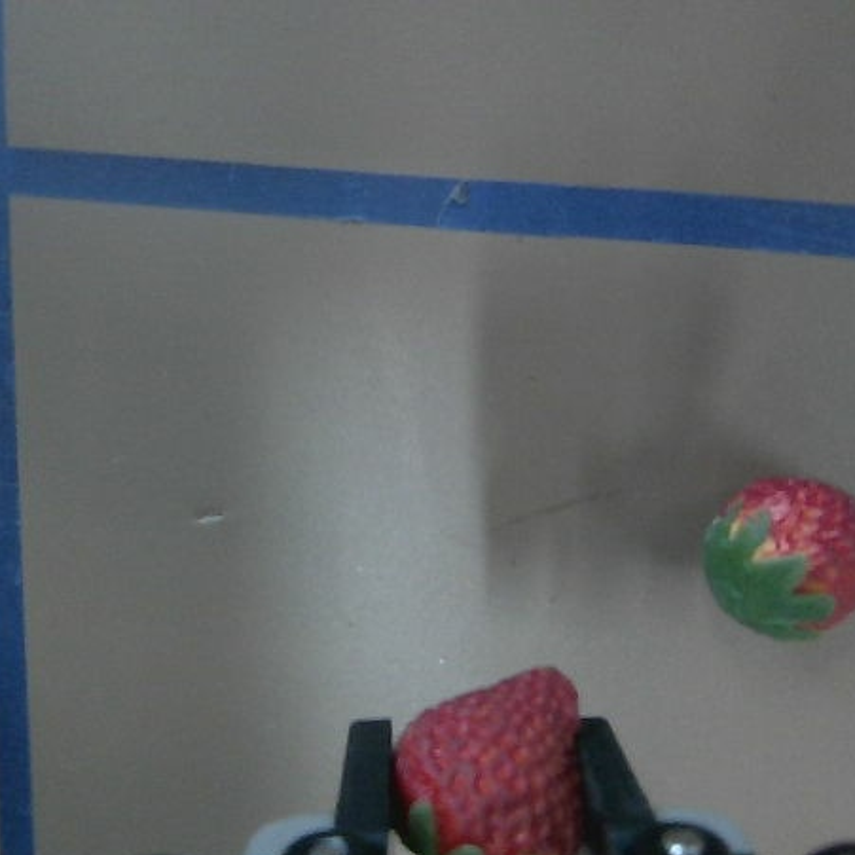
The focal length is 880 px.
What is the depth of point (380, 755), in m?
0.149
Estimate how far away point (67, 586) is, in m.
0.209
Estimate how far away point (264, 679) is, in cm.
20.9
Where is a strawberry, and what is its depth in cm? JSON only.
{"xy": [795, 548], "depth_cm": 15.9}
